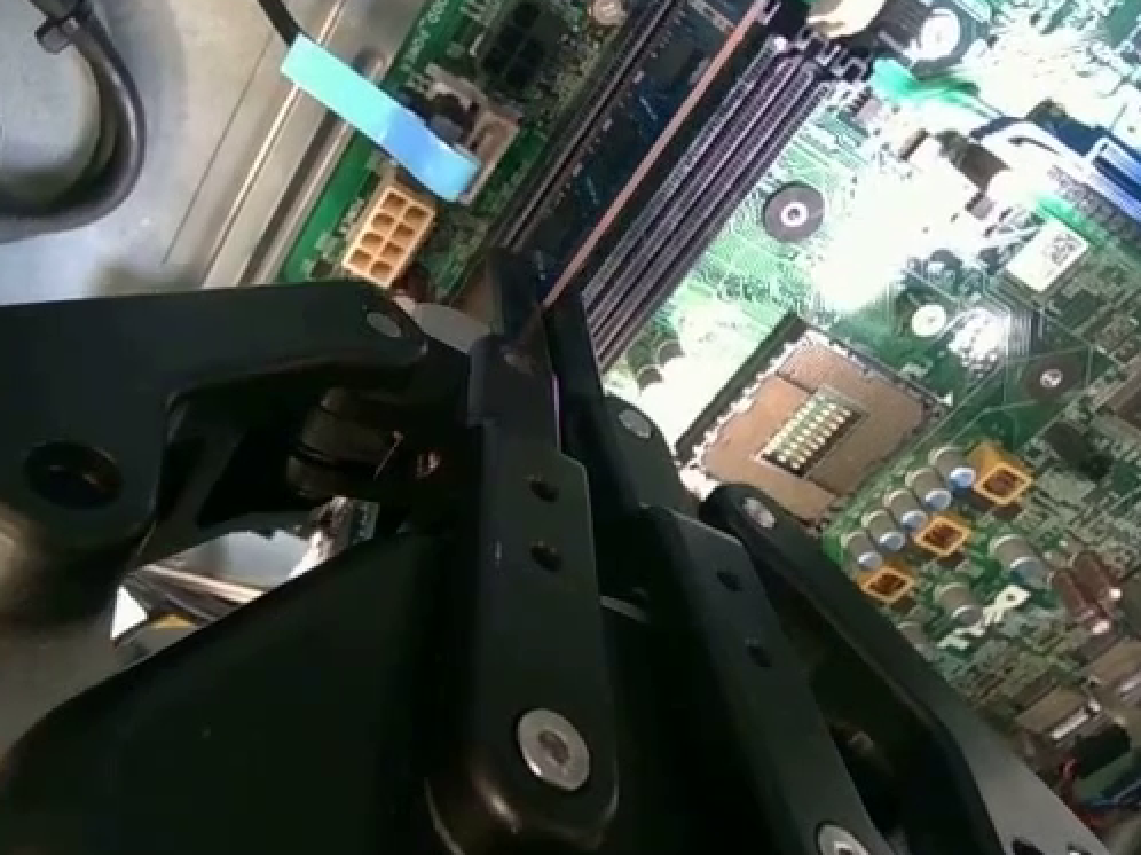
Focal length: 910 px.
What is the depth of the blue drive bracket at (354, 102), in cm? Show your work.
Actual size ≈ 3.5 cm
Endpoints: (290, 55), (467, 185)
Apparent size = √((467 - 290)² + (185 - 55)²) = 220 px
Depth = focal length · actual size / apparent size = 910 · 3.5 / 220 = 14.5 cm
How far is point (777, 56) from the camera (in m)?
0.154
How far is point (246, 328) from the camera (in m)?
0.097
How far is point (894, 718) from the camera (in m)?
0.091
